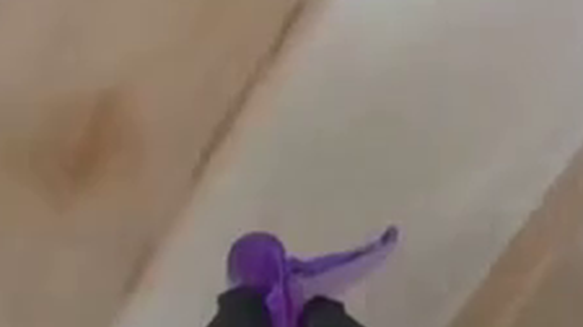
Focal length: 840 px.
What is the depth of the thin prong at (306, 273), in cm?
13.3
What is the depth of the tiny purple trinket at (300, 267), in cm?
13.3
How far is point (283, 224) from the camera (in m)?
0.128
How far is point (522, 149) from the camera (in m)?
0.125
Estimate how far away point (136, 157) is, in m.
0.126
